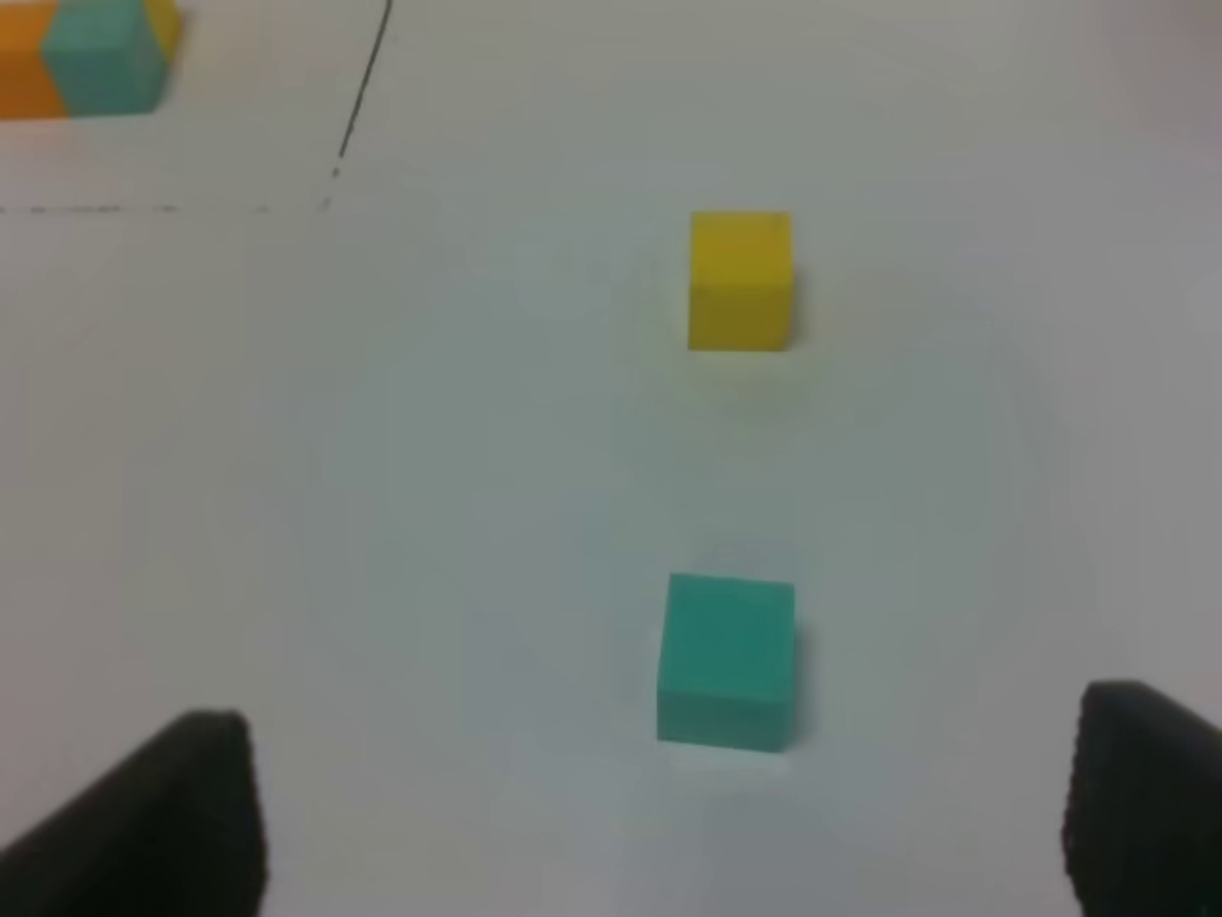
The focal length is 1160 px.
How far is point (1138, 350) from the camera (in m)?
0.457
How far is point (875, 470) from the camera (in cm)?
41.9
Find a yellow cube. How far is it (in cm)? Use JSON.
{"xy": [739, 306], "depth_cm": 43.9}
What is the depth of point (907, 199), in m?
0.511
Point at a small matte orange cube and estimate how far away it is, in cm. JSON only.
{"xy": [27, 86], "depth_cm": 52.1}
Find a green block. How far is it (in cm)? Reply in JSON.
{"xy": [728, 686], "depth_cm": 33.6}
